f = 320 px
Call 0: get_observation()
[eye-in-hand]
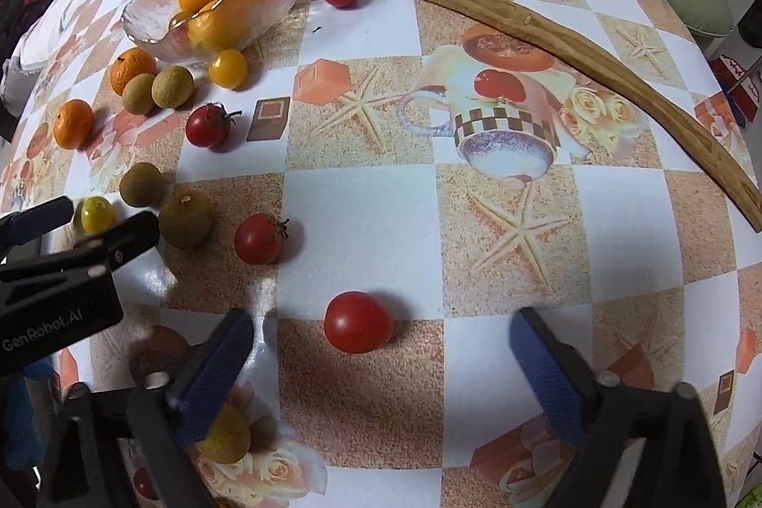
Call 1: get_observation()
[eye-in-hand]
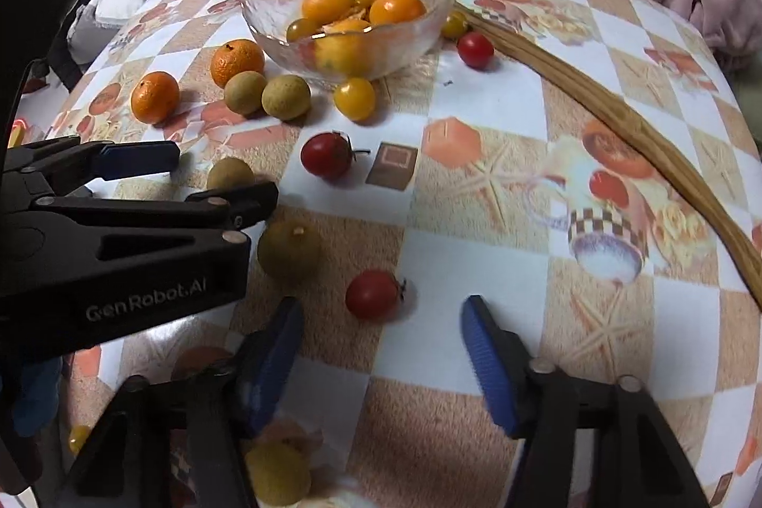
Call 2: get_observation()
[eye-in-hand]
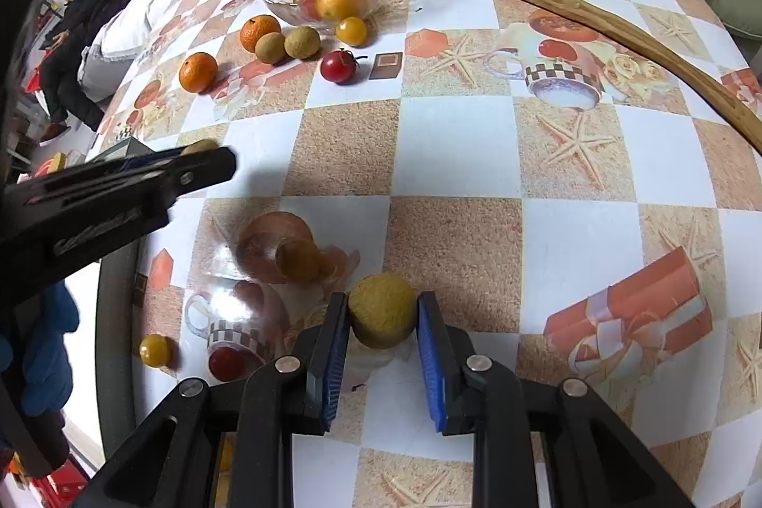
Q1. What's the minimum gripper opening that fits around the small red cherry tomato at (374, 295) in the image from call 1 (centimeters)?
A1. I'd say 2.0 centimetres.

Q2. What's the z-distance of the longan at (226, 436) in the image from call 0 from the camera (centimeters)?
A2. Around 9.5 centimetres.

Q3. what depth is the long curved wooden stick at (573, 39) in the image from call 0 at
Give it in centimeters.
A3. Somewhere near 13.9 centimetres.

